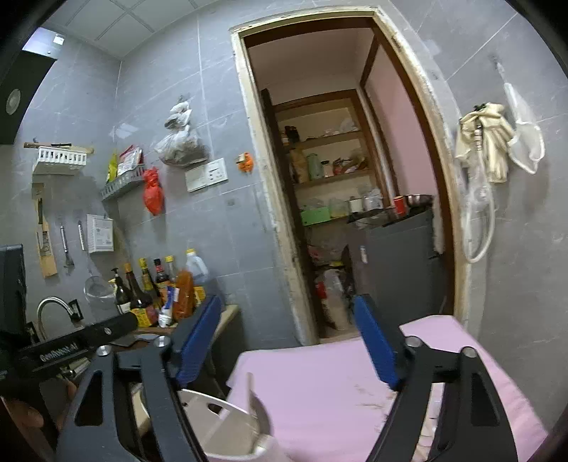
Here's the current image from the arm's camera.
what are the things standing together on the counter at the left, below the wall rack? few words a group of bottles
I want the one farther from the camera, pixel (155, 188) or the pink cloth at (319, 383). pixel (155, 188)
Tell me the distance from the camera to pixel (301, 189). Answer in cm. 204.9
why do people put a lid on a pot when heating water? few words to trap heat so it boils faster
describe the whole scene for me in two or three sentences A kitchen with grey tiled walls and a tall doorway that looks through to shelves full of household items. Bottles stand on a counter at the left, and a table with a pale pink cover sits in front of the doorway. Black gripper fingers with blue pads reach in from the bottom, near a white container.
What is the distance between the camera and pixel (326, 71), in cm? 163.5
Depth check: which is nearer the camera, pixel (188, 323) or pixel (184, 199)? pixel (188, 323)
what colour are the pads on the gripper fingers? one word Blue
